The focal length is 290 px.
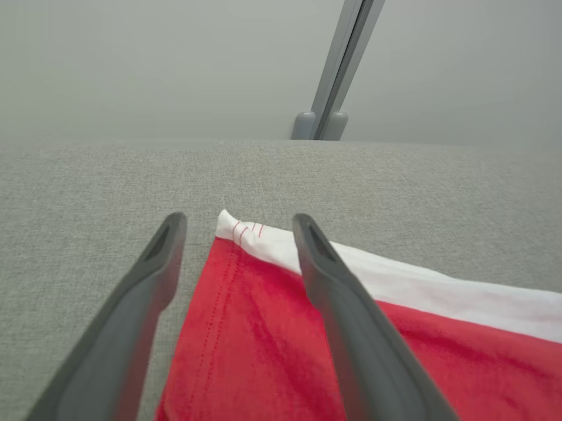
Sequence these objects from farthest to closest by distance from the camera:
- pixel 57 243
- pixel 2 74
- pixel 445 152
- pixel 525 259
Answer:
1. pixel 2 74
2. pixel 445 152
3. pixel 525 259
4. pixel 57 243

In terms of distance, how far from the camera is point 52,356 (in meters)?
0.13

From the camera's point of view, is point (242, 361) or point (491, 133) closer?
point (242, 361)

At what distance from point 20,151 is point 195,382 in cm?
25.1

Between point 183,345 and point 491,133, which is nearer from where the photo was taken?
point 183,345

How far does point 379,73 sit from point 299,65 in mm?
156

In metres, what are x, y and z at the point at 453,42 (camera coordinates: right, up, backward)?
(0.303, 0.296, -0.518)

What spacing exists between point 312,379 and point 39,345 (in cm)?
13.5

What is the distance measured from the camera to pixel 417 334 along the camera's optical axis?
0.505 ft

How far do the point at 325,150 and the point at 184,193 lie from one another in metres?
0.15

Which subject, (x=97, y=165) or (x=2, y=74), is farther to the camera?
(x=2, y=74)

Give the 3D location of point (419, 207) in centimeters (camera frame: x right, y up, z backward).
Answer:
(11.1, 0.3, -24.5)

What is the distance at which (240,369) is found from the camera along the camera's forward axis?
0.446 ft

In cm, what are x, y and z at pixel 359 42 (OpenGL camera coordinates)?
(13.3, 28.6, -49.1)

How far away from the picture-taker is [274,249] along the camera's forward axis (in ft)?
0.55

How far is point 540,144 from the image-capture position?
74.0 centimetres

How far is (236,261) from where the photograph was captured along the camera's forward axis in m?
0.17

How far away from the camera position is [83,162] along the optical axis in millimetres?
224

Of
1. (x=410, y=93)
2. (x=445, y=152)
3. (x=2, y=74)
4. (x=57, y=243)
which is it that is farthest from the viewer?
(x=410, y=93)

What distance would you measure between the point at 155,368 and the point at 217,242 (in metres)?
0.07

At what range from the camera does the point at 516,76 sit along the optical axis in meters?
0.59

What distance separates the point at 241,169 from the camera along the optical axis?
247mm

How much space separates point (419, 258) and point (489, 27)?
53.3cm
